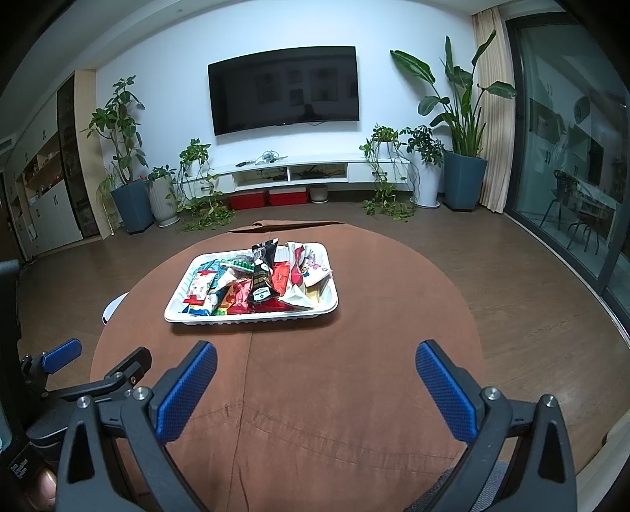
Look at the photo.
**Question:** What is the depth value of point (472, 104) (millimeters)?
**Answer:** 1376 millimeters from the camera.

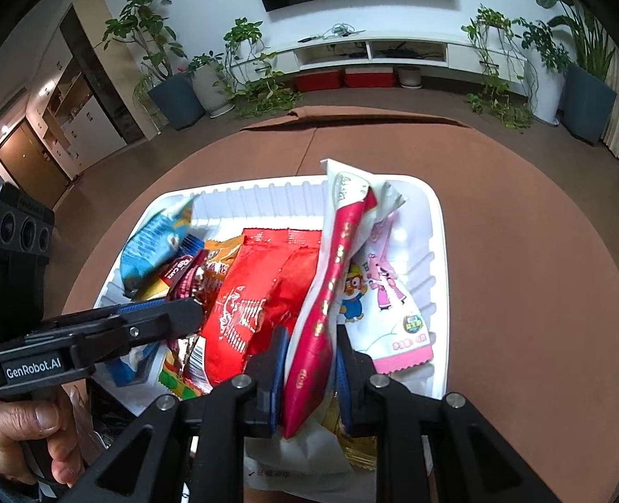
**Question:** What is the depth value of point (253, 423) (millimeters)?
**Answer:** 58 millimeters from the camera.

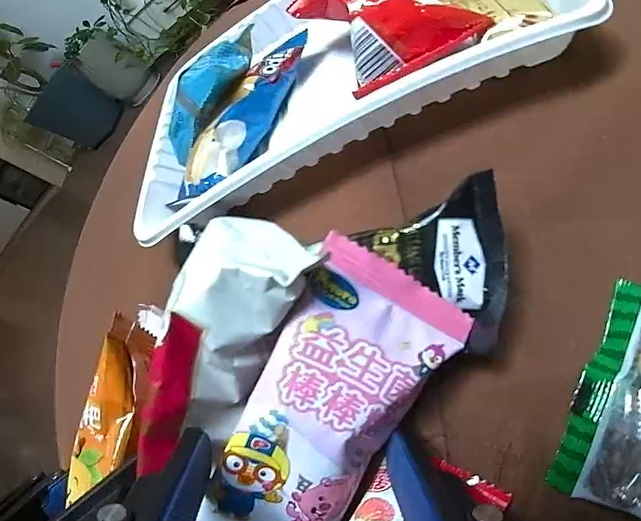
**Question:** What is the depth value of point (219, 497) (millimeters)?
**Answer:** 102 millimeters from the camera.

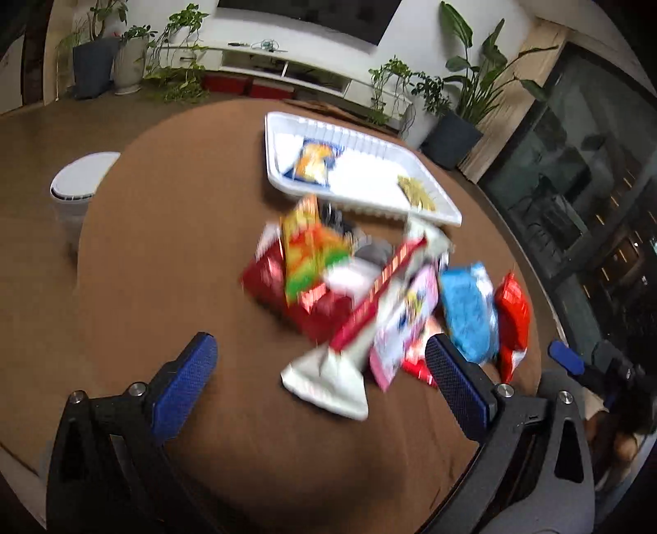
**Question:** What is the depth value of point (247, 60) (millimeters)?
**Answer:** 1365 millimeters from the camera.

